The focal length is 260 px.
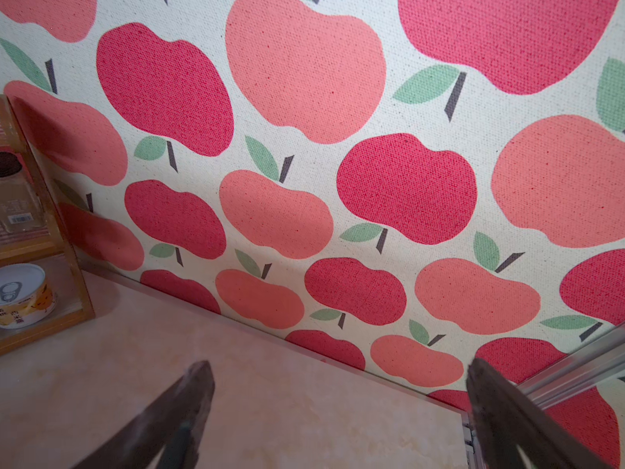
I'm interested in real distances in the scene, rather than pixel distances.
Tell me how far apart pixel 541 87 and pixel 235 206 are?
431mm

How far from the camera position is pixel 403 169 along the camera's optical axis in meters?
0.341

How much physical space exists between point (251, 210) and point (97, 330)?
0.358 metres

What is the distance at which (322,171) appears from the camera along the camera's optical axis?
0.376m

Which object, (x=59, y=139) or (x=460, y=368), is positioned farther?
(x=460, y=368)

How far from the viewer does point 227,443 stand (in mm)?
444

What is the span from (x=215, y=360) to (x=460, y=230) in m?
0.487

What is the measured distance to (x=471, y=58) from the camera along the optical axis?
25.7cm

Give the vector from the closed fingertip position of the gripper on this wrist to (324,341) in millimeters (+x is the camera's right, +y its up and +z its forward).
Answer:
(19, -169, 485)

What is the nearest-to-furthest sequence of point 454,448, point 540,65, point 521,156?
point 540,65
point 521,156
point 454,448

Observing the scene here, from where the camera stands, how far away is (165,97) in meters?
0.378

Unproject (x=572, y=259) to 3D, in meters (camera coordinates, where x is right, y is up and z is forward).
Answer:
(0.366, -0.033, 0.334)

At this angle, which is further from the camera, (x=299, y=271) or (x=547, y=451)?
(x=299, y=271)

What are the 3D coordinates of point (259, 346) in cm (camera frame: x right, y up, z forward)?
(-10.5, -21.5, 56.3)

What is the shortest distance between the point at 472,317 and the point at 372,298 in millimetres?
176

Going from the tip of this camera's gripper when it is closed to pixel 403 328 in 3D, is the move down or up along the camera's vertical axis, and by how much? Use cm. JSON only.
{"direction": "down", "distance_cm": 12.1}

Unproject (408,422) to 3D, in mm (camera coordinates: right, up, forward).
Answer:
(193, -348, 514)

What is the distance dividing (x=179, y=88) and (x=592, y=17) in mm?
463

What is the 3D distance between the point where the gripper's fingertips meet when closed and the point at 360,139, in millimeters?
296

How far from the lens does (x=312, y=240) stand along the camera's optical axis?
0.448m

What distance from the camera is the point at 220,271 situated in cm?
54.7

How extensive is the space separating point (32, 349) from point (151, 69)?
0.467 m

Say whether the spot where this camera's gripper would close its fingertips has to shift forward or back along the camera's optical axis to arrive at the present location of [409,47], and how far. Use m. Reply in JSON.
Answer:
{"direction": "forward", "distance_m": 0.173}

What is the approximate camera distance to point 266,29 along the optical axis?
29.9 cm

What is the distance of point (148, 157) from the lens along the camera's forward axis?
44.0 cm

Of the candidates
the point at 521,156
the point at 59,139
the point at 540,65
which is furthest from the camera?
the point at 59,139
